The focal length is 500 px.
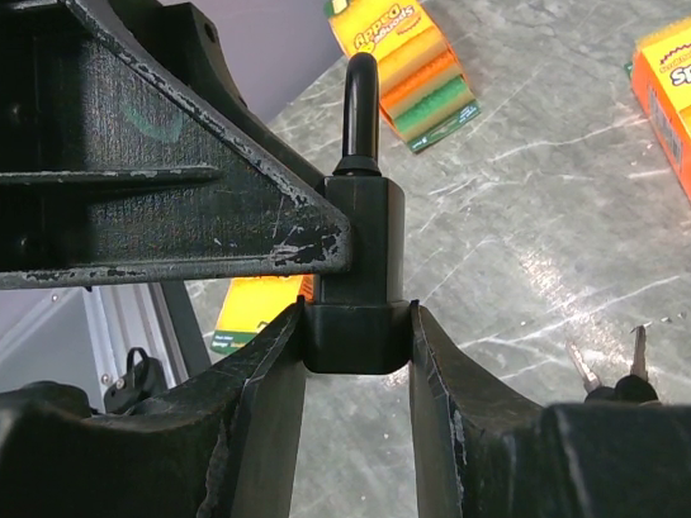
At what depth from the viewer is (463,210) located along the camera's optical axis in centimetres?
39.0

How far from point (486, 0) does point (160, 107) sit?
43.6 cm

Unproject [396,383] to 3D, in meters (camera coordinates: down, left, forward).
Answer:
(0.092, -0.038, 0.368)

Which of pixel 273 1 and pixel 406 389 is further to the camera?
pixel 273 1

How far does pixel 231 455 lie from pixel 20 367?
665mm

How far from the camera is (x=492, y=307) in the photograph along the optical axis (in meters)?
0.35

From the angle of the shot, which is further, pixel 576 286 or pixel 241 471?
pixel 576 286

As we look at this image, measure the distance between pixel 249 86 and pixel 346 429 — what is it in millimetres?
379

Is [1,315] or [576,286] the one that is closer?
[576,286]

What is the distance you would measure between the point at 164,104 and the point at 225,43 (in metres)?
0.44

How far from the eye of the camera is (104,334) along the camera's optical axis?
55.6cm

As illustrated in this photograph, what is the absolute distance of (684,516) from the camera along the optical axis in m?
0.03

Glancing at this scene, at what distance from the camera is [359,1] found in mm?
440

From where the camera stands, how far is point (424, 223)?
0.40m

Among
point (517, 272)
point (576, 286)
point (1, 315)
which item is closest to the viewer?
point (576, 286)

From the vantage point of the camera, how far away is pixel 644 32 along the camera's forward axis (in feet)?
1.20

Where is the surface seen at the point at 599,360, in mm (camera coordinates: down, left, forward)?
(64, -159, 303)

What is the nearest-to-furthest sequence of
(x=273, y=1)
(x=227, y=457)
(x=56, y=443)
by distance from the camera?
(x=56, y=443) < (x=227, y=457) < (x=273, y=1)

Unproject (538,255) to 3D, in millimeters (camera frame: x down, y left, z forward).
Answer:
(-3, -137, 347)

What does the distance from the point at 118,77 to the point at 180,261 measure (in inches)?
1.78

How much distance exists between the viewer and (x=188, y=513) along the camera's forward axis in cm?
6.4

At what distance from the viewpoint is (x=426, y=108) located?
42.0 cm

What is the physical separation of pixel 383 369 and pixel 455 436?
0.198 ft
